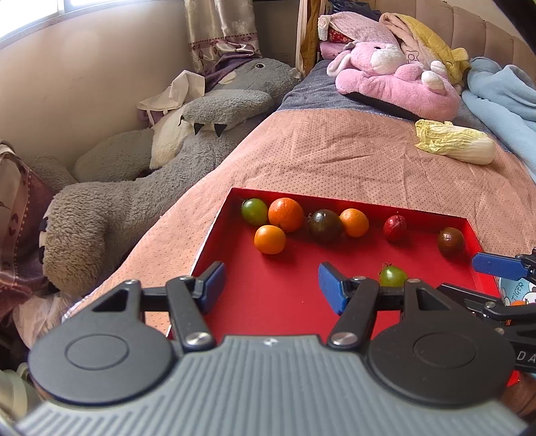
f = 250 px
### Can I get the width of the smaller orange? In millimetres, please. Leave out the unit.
34

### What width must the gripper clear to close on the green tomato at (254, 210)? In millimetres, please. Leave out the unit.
31

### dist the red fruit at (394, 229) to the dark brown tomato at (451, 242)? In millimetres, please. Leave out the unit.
80

